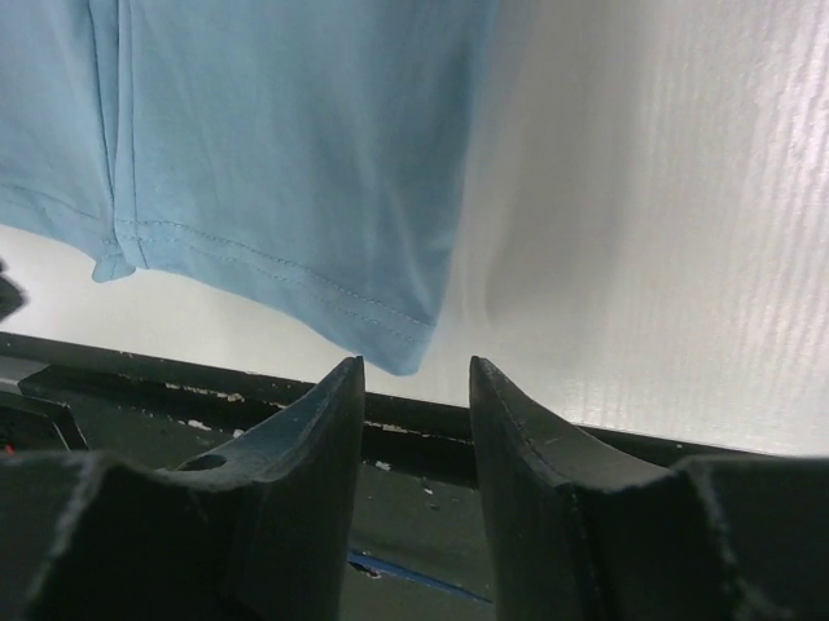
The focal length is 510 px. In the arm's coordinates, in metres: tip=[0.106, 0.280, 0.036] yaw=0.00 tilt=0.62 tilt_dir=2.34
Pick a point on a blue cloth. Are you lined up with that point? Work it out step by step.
Blue cloth: pixel (263, 149)
Where the gripper would land if lowered straight down: (444, 332)
Offset right in the picture ≈ -0.063 m
Offset up in the picture ≈ 0.055 m
Picture right, in the arm's axes = (cos(yaw), sin(yaw)) = (cos(0.00), sin(0.00)) = (1.000, 0.000)
Picture up, in the arm's axes = (-sin(yaw), cos(yaw)) = (0.000, 1.000)
Move = offset right × picture right + offset up × picture up = -0.063 × (1.000, 0.000) + 0.055 × (0.000, 1.000) = (-0.063, 0.055) m
New position = tip + move = (0.106, 0.280) + (-0.063, 0.055) = (0.043, 0.335) m
Length of the move = √((-0.063)² + 0.055²) = 0.084 m
Lined up (within 0.02 m)? 0.084 ≥ 0.02, so no
